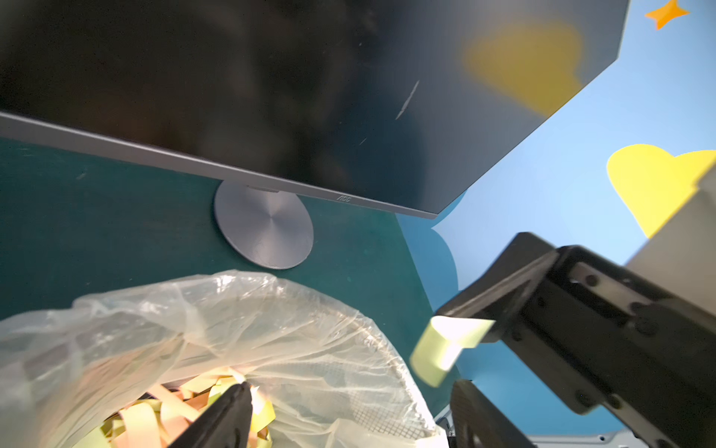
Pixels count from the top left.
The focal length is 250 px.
* **camera-to-plastic liner at (232,311) distance:** 12 centimetres.
* **greater camera distance (the sticky note at (445,345), the spot at (262,258)):** The spot at (262,258).
* **depth of the spot at (524,69):** 29 centimetres.
* **the spot at (431,198) camera range:** 50 centimetres.
* **dist the plastic liner at (232,311) to the sticky note at (445,345):** 10 centimetres.
* **which nearer the spot at (260,96) or the spot at (517,316):** The spot at (517,316).
* **spatial distance the spot at (517,316) to the spot at (260,96):** 22 centimetres.
